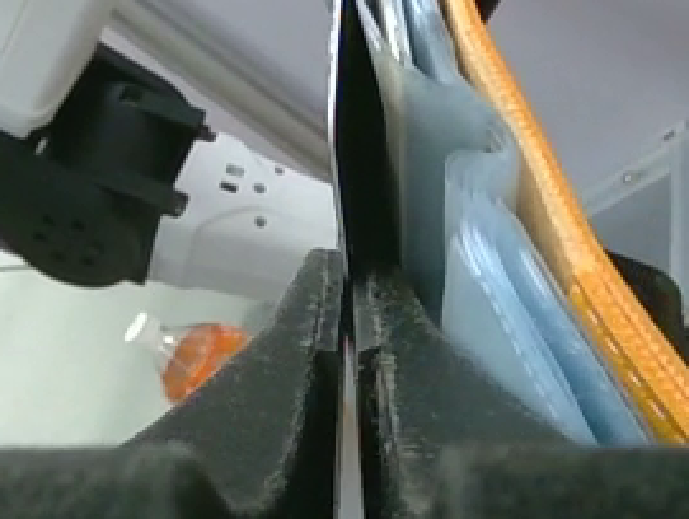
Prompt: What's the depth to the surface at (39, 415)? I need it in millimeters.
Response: 2789

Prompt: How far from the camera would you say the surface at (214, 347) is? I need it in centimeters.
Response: 89.5

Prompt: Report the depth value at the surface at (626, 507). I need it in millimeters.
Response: 34

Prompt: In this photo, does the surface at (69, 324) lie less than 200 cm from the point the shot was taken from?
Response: no

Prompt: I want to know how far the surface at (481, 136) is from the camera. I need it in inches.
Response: 4.1

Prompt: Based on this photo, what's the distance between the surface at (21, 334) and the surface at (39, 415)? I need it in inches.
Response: 9.0

